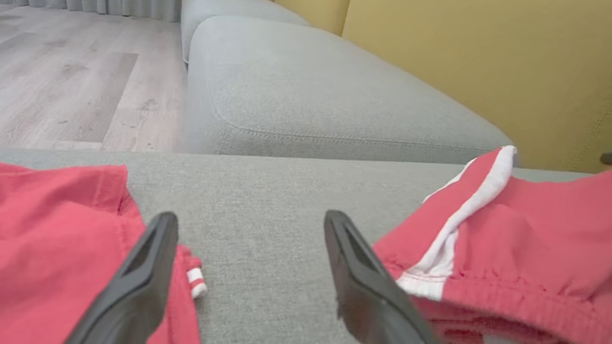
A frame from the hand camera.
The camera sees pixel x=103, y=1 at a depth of 293.9 cm.
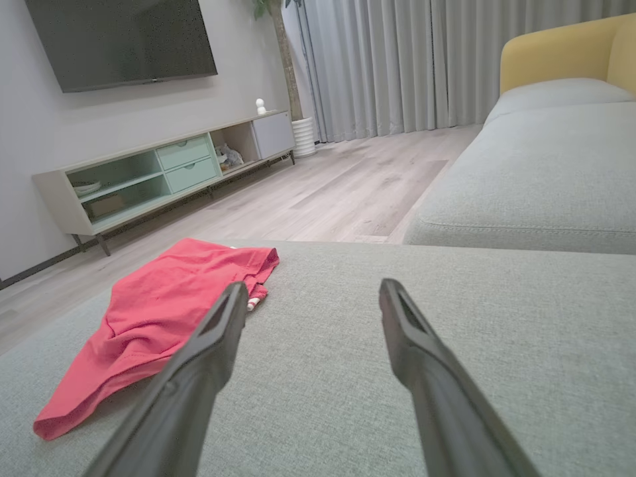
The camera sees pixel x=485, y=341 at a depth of 23.0 cm.
